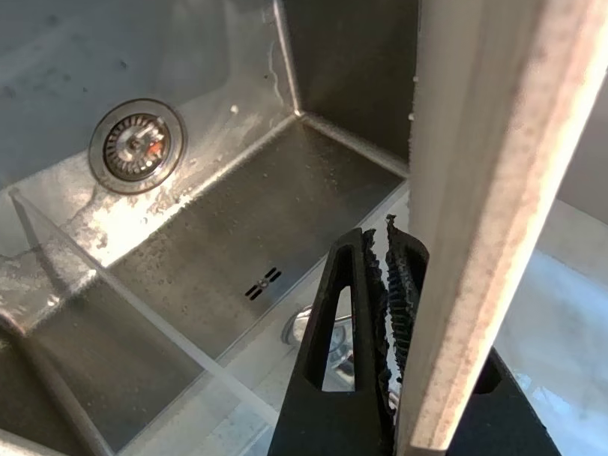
Operator: For a 70 millimetres opening, is the round drain @ (136, 139) narrow enough?
Robot: no
